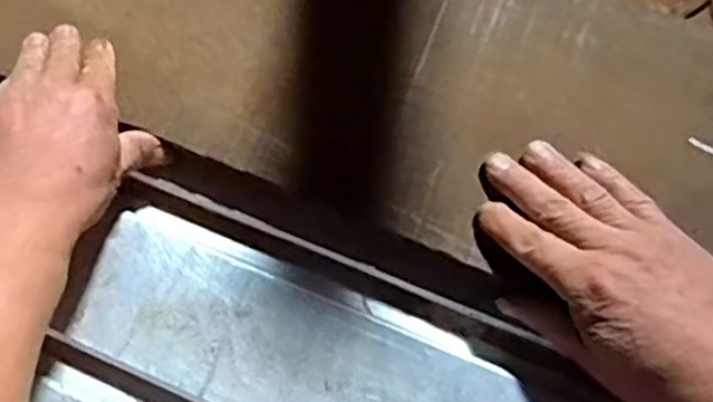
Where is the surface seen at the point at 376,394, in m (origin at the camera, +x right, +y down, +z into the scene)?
(0.009, 0.109, 0.460)

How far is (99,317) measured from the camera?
0.455m

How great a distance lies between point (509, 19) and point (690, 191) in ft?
0.500

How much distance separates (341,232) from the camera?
0.472 meters

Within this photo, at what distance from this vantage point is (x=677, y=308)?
0.413m

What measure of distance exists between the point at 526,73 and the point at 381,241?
5.79 inches

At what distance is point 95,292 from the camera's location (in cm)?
46.2

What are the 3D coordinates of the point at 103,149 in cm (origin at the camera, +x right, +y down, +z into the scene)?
(-14.1, -2.9, 41.3)

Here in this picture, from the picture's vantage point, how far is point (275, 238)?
48.9 cm

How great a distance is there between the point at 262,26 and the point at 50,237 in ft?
0.694

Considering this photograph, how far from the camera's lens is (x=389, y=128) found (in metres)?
0.486

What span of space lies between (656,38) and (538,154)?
12.2cm

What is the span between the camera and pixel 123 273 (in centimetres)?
46.8

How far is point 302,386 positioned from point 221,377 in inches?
1.87

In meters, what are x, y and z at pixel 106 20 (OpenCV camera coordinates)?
(-0.169, -0.121, 0.494)

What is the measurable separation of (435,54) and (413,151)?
0.236 feet

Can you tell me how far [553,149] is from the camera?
0.480 meters

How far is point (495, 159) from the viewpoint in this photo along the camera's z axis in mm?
478
